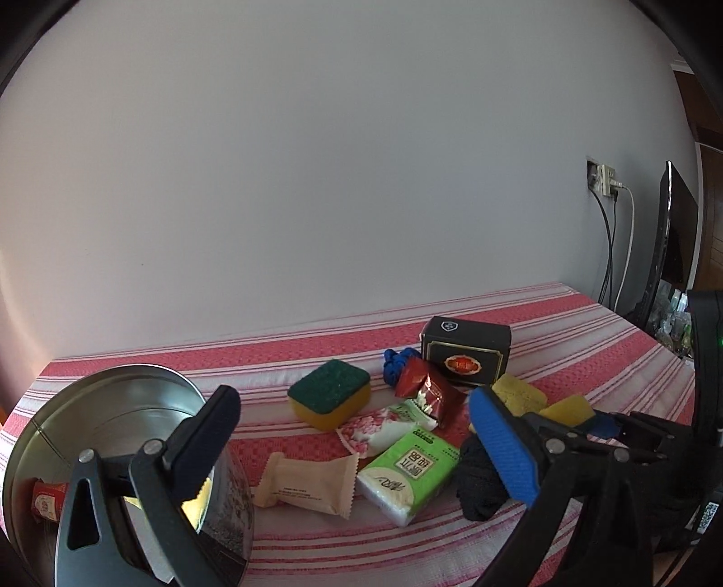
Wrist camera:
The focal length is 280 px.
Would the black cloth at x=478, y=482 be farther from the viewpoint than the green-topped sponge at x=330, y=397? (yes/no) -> no
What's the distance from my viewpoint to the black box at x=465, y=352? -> ~24.3 centimetres
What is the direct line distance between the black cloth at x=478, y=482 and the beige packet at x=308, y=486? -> ~11.0 centimetres
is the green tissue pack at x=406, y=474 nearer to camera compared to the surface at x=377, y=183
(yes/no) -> yes
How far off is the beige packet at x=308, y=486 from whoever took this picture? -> ~15.8 centimetres
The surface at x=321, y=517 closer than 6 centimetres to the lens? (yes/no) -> no
